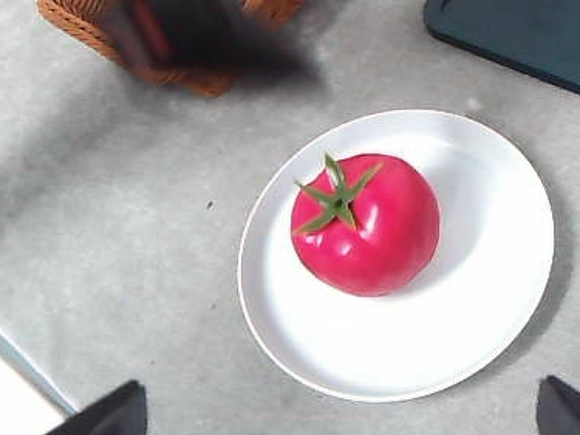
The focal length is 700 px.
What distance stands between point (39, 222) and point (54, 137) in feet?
0.255

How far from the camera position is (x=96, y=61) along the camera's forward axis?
59.5cm

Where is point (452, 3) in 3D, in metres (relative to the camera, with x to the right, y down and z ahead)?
(0.113, -0.148, 0.481)

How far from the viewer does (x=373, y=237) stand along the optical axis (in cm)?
34.7

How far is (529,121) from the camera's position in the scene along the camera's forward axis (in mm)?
419

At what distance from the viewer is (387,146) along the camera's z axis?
1.446ft

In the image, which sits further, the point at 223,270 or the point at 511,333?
the point at 223,270

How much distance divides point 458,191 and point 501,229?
3.7cm

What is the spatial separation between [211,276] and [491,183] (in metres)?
0.184

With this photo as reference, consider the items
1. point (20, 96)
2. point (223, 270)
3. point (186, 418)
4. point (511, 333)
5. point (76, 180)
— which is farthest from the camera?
point (20, 96)

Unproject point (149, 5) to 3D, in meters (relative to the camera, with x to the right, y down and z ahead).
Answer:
(-0.058, -0.087, 0.296)

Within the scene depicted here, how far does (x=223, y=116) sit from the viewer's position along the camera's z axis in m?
0.513

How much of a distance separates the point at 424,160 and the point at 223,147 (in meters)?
0.149

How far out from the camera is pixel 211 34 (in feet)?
0.988

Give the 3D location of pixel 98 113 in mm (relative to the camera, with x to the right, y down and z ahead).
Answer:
(-150, -81, 563)

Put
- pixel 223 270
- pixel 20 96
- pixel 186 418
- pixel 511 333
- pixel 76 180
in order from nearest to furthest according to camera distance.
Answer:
1. pixel 511 333
2. pixel 186 418
3. pixel 223 270
4. pixel 76 180
5. pixel 20 96

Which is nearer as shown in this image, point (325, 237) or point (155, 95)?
point (325, 237)

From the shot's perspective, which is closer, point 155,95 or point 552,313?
point 552,313

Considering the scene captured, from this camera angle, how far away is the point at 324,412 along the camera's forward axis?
0.379 meters

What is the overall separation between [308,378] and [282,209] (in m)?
0.116

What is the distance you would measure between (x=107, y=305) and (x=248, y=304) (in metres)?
0.112

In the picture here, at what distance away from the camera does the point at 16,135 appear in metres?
0.586

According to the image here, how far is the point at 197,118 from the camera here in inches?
20.54
